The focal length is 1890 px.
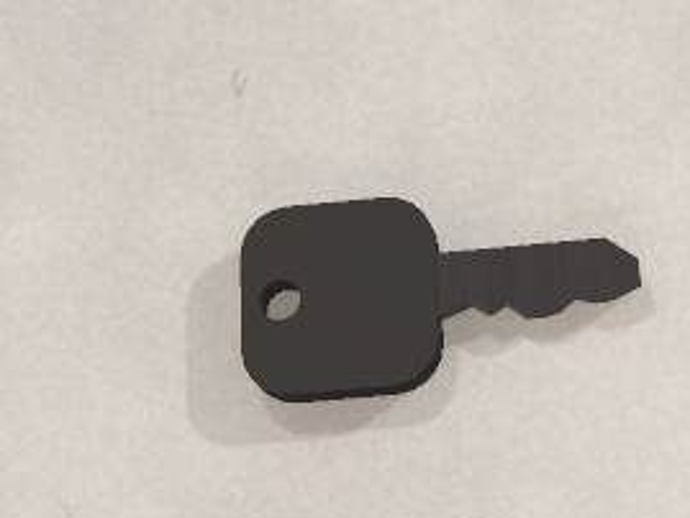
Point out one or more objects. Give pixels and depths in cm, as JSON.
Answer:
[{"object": "key", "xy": [391, 293], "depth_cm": 18.1}]

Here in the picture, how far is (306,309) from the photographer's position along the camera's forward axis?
0.597 feet

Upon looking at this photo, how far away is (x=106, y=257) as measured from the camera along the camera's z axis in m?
0.192

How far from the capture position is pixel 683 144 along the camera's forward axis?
0.602 feet

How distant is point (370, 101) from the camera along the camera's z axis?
19.2 cm
